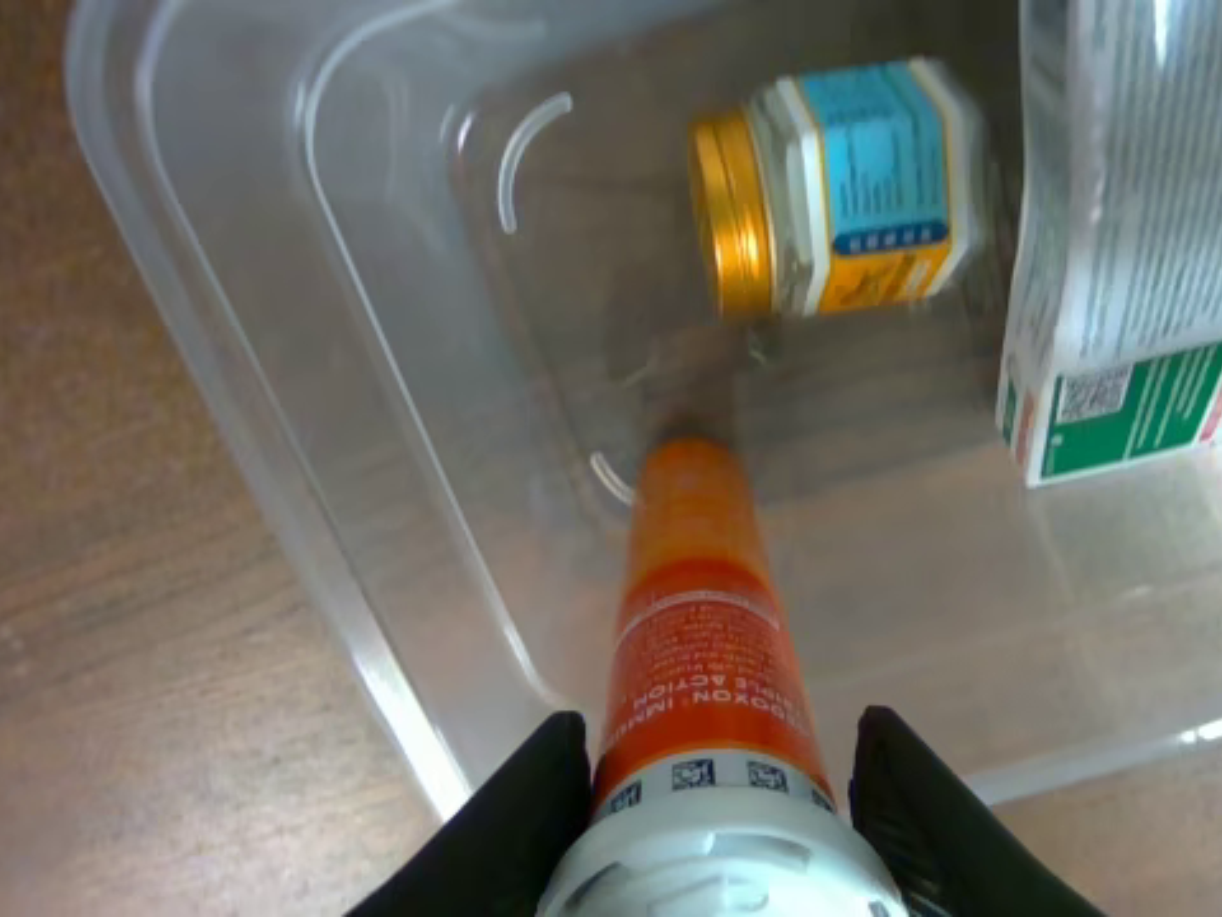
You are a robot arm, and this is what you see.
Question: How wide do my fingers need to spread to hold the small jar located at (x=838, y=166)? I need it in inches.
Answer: roughly 2.0in

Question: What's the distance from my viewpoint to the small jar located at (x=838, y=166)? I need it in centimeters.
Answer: Its depth is about 13.9cm.

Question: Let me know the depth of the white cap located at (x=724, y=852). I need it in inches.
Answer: Looks like 2.8in.

